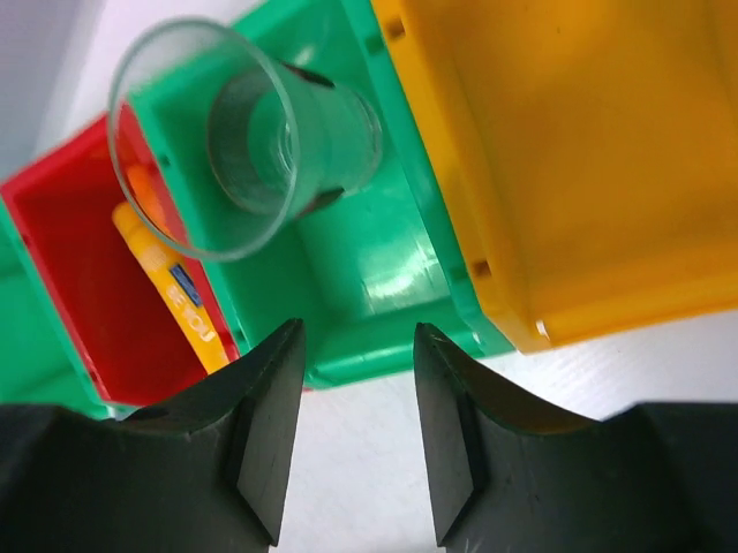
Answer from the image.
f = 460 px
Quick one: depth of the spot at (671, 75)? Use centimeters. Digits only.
19.0
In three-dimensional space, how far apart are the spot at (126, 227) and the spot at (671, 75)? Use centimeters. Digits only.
30.5
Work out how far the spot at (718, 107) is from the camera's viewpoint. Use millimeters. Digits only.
186
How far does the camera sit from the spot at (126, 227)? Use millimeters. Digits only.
290
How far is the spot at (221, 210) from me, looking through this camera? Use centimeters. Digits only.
21.8
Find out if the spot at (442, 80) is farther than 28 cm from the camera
No.
